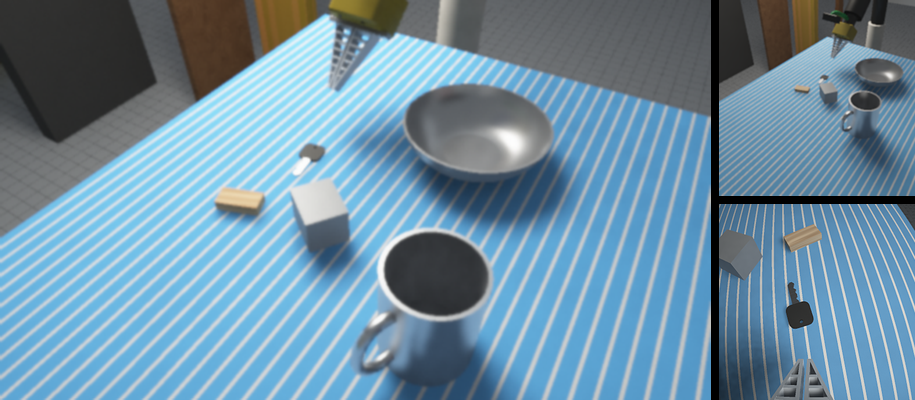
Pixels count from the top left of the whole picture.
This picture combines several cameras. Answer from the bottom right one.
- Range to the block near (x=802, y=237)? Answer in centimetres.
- 22.0 cm
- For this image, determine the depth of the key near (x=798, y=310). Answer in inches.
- 7.5 in
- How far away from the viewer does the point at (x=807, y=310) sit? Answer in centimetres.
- 18.9 cm
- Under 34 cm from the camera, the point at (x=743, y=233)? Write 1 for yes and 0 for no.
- 1
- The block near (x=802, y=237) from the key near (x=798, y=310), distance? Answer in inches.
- 4.0 in
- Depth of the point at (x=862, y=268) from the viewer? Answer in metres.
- 0.210 m
